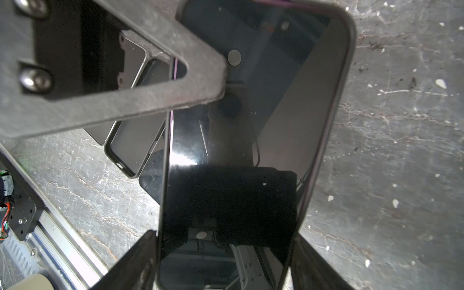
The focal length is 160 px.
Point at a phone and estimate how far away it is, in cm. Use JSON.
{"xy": [297, 42], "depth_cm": 7.1}
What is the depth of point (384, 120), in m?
0.153
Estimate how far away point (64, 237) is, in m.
0.260
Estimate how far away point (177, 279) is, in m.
0.089
